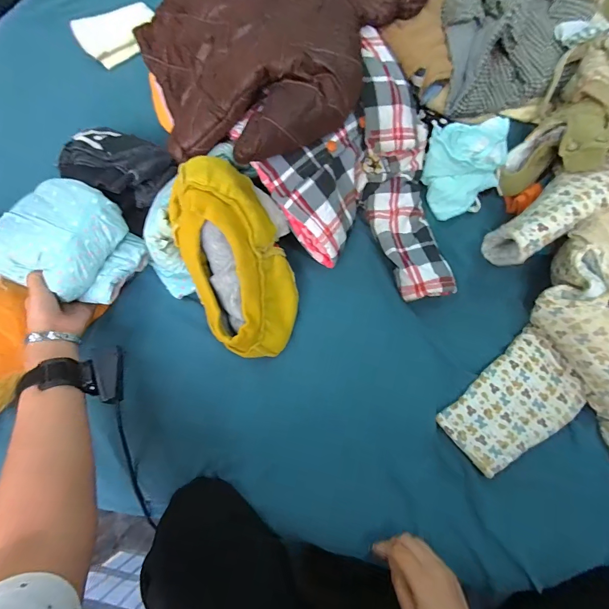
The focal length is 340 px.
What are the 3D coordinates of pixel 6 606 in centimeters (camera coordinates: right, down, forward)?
(-20.7, 21.0, 24.1)

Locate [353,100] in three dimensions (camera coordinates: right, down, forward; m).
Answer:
(0.067, -0.270, 0.452)

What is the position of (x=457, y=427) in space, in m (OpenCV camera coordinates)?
(0.212, 0.169, 0.456)

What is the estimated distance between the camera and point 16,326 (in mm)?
469

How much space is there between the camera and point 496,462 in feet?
1.44

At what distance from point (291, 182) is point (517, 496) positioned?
1.731ft

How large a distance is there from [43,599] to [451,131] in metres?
0.71

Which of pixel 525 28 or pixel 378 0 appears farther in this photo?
pixel 525 28

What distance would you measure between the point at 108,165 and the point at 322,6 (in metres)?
0.38

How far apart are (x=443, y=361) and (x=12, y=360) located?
58.4 cm

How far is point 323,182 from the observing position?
49.9 cm

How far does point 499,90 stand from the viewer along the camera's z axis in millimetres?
637

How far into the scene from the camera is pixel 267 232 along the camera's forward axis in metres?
0.46

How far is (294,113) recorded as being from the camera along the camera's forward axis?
0.42 metres

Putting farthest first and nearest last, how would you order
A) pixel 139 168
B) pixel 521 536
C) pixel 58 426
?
1. pixel 139 168
2. pixel 521 536
3. pixel 58 426

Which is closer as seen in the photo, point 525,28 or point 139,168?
point 139,168

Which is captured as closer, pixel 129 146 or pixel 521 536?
pixel 521 536

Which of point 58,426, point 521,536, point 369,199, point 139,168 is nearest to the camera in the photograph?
point 58,426

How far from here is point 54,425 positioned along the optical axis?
1.195ft

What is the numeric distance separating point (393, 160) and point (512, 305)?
1.024 ft

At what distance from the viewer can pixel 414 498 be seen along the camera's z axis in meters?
0.45

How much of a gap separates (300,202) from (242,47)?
0.693ft

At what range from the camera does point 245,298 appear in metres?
0.45
